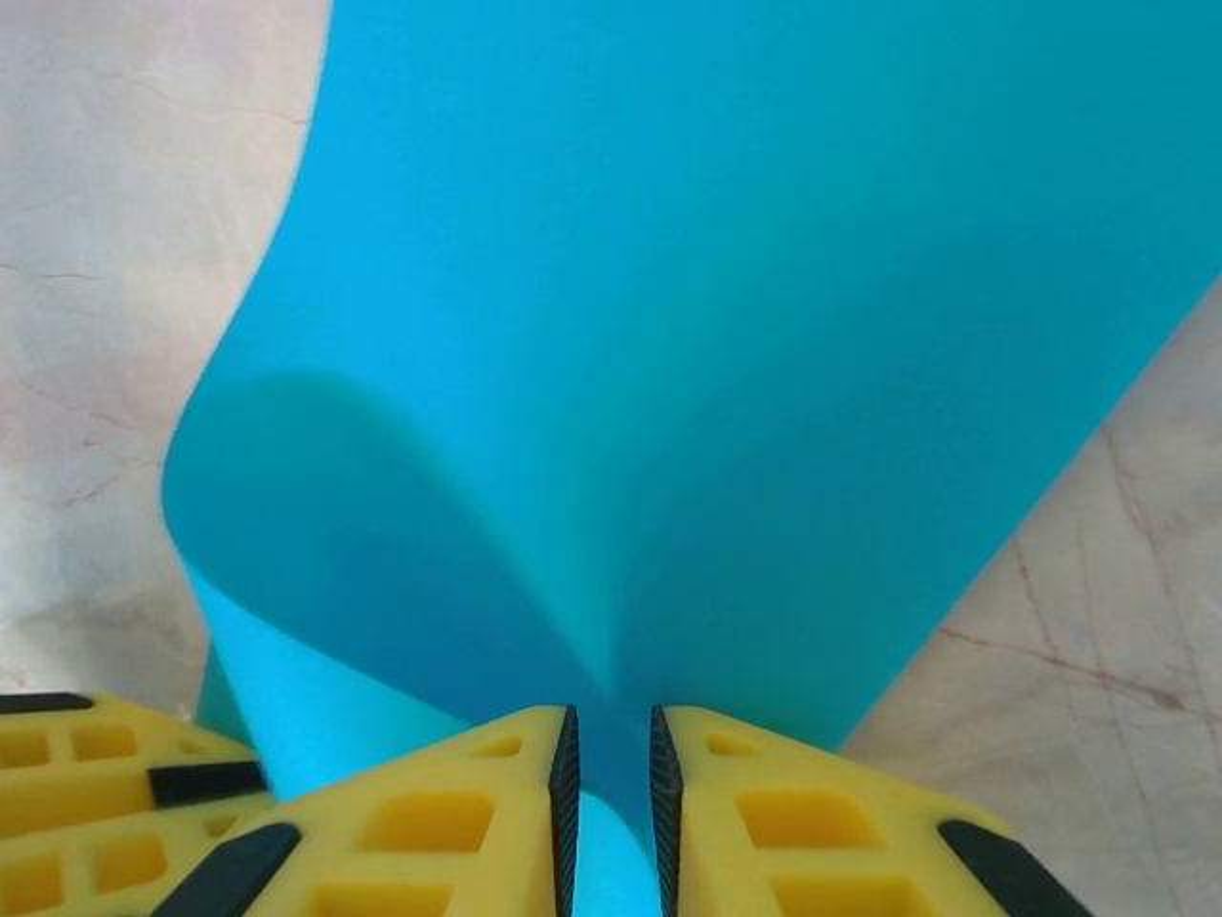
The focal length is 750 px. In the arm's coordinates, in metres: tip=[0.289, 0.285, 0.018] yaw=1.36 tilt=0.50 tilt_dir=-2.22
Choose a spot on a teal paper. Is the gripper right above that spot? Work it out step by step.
Teal paper: pixel (669, 339)
Spot straight below the gripper: (628, 726)
Gap right in the image: about 0.006 m
Gap up in the image: about 0.050 m
Image right, in the arm's axes = (cos(yaw), sin(yaw)) = (cos(1.36), sin(1.36)) = (0.209, 0.978)
Image up, in the arm's axes = (-sin(yaw), cos(yaw)) = (-0.978, 0.209)
Move = gap right * image right + gap up * image up = 0.006 * (0.209, 0.978) + 0.050 * (-0.978, 0.209) = (-0.048, 0.016) m
New position = tip + move = (0.289, 0.285) + (-0.048, 0.016) = (0.241, 0.301) m
Distance to move = sqrt((-0.048)^2 + 0.016^2) = 0.051 m
Lined up (within 0.02 m)? 0.051 >= 0.02, so no
